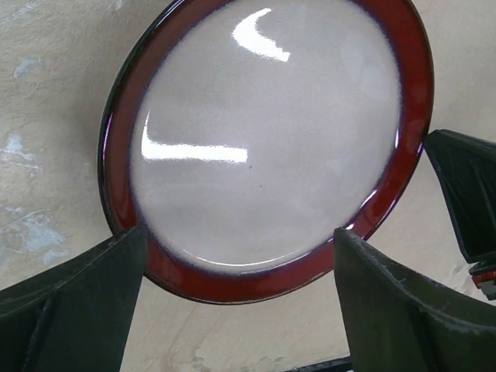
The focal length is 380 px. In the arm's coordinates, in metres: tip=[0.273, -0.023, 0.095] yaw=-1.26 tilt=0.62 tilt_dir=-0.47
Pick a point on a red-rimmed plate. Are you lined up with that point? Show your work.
Red-rimmed plate: at (267, 116)
Where the gripper would land if lowered vertically: (188, 172)
Error right in the picture ~ 0.045 m
Error up in the picture ~ 0.025 m
Picture right, in the arm's axes = (cos(yaw), sin(yaw)) = (cos(-1.26), sin(-1.26)) = (0.306, -0.952)
Picture up, in the arm's axes = (-sin(yaw), cos(yaw)) = (0.952, 0.306)
Move = error right * picture right + error up * picture up = 0.045 * (0.306, -0.952) + 0.025 * (0.952, 0.306) = (0.038, -0.035) m
Target = tip + move = (0.273, -0.023) + (0.038, -0.035) = (0.311, -0.058) m
Distance to move = sqrt(0.038**2 + (-0.035)**2) = 0.052 m
Lined up (within 0.02 m)? 0.052 >= 0.02, so no
